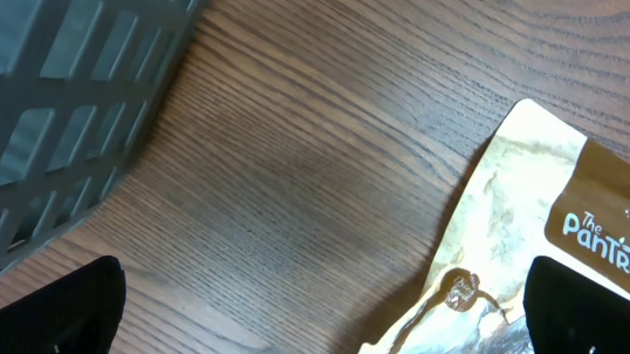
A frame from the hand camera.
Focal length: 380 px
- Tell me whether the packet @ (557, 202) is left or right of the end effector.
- I'm going with right.
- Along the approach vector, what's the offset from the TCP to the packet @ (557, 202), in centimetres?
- That'd be 9.6 cm.
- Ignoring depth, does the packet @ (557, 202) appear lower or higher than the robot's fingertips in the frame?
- The packet @ (557, 202) is higher in the frame.
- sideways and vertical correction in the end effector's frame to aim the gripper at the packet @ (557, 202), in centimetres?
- Shift 12.8 cm right and 4.4 cm down.
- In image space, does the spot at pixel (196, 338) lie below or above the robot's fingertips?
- In the photo, the spot at pixel (196, 338) is below the robot's fingertips.
